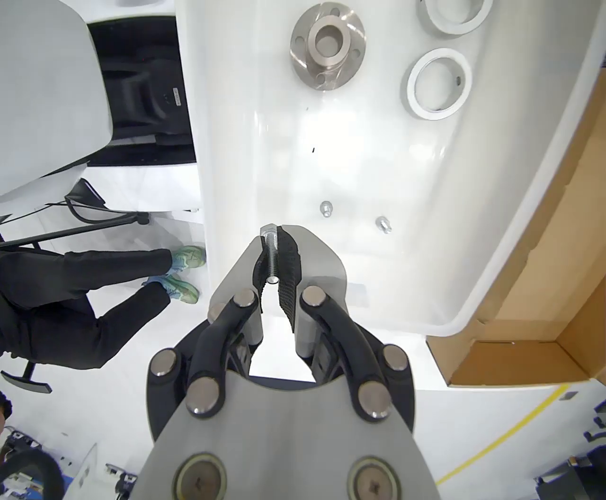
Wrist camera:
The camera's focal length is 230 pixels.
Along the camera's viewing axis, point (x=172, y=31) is 435 millimetres out.
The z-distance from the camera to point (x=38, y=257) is 685 millimetres.
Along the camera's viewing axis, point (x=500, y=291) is 188 millimetres out.
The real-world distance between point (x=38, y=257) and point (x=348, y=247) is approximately 962 millimetres.
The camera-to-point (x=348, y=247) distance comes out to 252 millimetres.
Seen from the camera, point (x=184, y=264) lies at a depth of 1026 millimetres.
